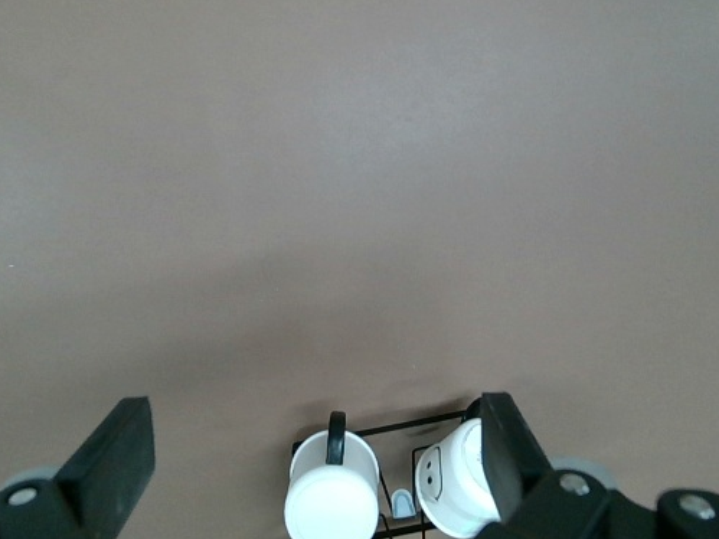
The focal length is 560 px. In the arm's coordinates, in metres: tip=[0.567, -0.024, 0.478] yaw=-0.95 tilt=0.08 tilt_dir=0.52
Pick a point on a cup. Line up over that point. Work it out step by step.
Cup: at (330, 505)
Where the gripper would land: (338, 239)
Gap right in the picture ≈ -0.010 m
Gap up in the picture ≈ -0.232 m
Picture right, in the arm's axes = (cos(yaw), sin(yaw)) = (cos(-0.95), sin(-0.95)) = (0.582, -0.813)
Picture up, in the arm's axes = (-sin(yaw), cos(yaw)) = (0.813, 0.582)
Move = gap right × picture right + gap up × picture up = -0.010 × (0.582, -0.813) + (-0.232) × (0.813, 0.582) = (-0.194, -0.127) m
New position = tip + move = (0.567, -0.024) + (-0.194, -0.127) = (0.373, -0.151) m
Distance to move = √((-0.194)² + (-0.127)²) = 0.232 m
Already lined up (within 0.02 m)? 0.232 ≥ 0.02, so no
